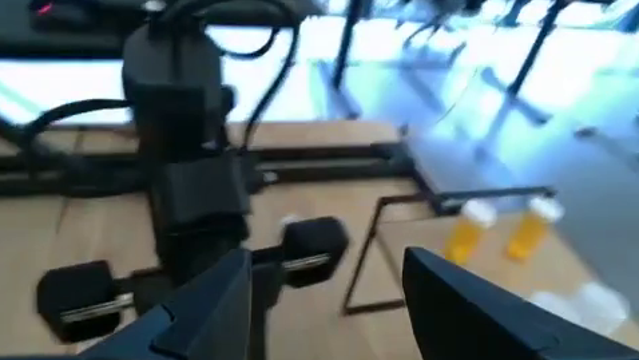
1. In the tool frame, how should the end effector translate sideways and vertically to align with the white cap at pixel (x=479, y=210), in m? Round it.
right by 0.15 metres; down by 0.09 metres
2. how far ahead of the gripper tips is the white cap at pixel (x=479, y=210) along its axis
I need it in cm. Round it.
24 centimetres
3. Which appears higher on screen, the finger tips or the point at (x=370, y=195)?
the point at (x=370, y=195)
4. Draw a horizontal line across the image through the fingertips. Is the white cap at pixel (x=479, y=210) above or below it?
above
